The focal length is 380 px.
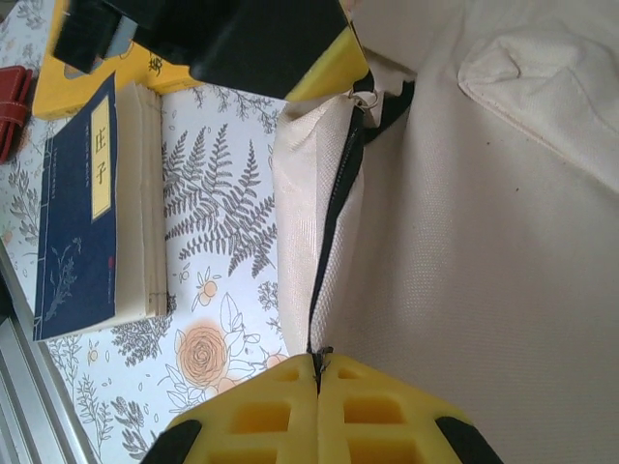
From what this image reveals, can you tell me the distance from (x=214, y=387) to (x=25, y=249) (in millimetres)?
241

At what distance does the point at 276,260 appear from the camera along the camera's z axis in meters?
0.243

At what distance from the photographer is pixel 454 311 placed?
159mm

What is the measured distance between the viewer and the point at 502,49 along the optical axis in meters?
0.181

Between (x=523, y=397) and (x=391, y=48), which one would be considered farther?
(x=391, y=48)

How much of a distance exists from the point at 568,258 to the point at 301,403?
0.147m

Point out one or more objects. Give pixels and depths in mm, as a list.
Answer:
- blue book (72, 213): 301 mm
- yellow book (54, 97): 356 mm

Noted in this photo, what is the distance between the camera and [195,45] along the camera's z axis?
0.128m

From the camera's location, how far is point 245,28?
11.9 cm

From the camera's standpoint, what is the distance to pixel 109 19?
94 mm

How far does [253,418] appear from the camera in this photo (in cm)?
7.1

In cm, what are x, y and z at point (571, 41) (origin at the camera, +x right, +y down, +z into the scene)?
(11.7, -8.6, 16.8)

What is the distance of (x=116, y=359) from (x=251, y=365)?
0.115 metres

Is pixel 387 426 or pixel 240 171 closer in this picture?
pixel 387 426

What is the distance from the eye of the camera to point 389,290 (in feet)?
0.541

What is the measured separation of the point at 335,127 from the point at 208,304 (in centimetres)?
17.0

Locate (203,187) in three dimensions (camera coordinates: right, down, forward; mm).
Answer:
(-80, -33, 279)

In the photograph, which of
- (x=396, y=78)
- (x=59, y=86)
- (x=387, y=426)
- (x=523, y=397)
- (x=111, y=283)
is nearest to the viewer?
(x=387, y=426)
